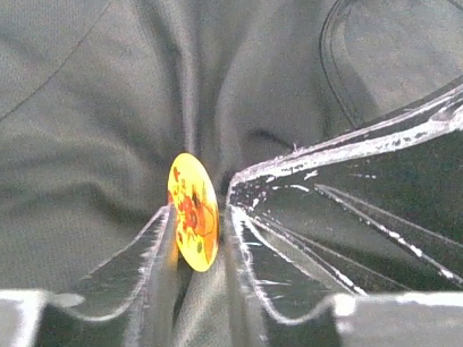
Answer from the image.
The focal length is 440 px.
Fingertips to the brooch near [193, 211], what's the distance?
0.008 meters
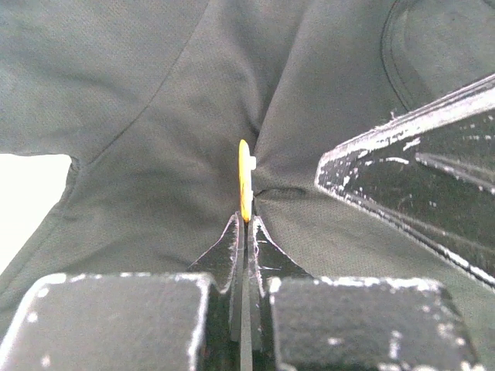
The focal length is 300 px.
Fingertips to the brooch near [245, 180], what's the distance?
0.026 meters
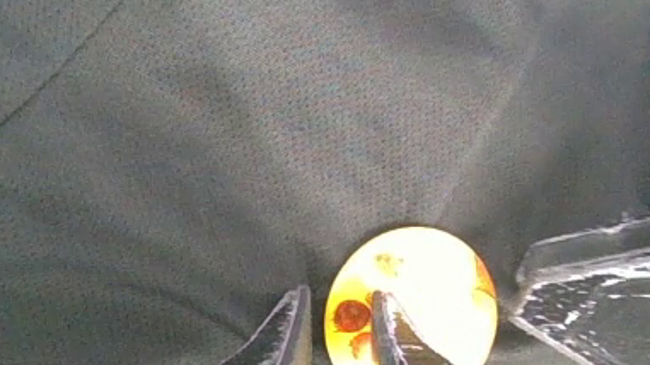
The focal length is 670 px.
Fingertips to the brooch near [441, 290], what's the distance?
a. 0.010 meters b. 0.017 meters c. 0.029 meters
c. 0.029 meters
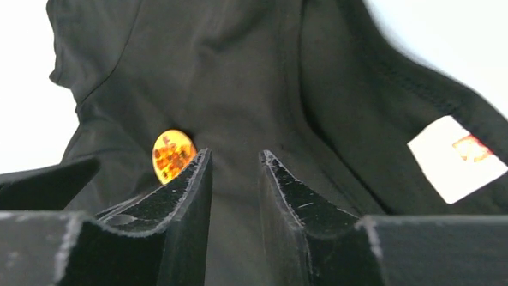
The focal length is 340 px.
Fingertips to the white red-printed label near [457, 155], what's the distance?
a. 0.047 meters b. 0.205 meters c. 0.022 meters d. 0.098 meters
d. 0.098 meters
